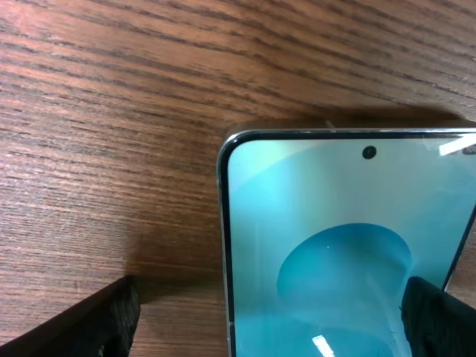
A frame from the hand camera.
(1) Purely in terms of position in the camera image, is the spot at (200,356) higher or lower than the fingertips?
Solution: lower
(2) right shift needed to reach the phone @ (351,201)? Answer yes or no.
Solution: yes
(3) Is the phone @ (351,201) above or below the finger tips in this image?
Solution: above
